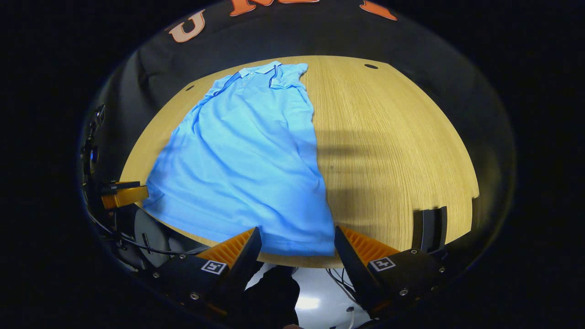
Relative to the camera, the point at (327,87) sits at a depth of 28 centimeters.
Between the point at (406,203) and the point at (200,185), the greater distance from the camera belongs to the point at (200,185).
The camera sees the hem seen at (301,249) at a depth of 13 centimeters.
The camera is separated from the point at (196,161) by 21 centimeters.
